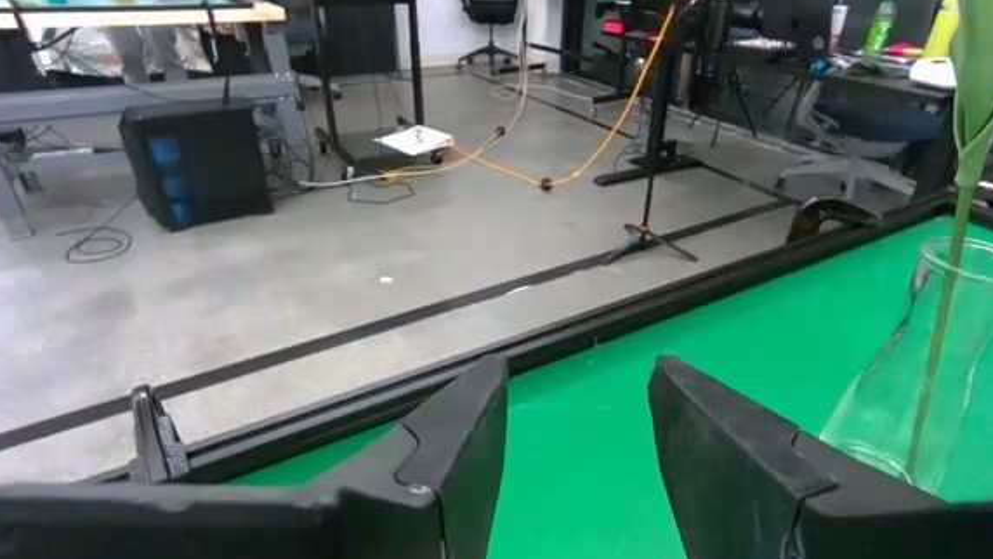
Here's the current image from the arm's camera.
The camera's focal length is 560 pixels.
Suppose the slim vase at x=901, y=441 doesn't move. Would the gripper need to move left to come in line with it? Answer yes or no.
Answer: No.
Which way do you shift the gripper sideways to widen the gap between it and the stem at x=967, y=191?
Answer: Left.
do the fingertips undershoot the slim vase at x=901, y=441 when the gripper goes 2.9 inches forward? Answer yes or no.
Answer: Yes.
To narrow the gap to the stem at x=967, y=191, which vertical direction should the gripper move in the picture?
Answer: Up.
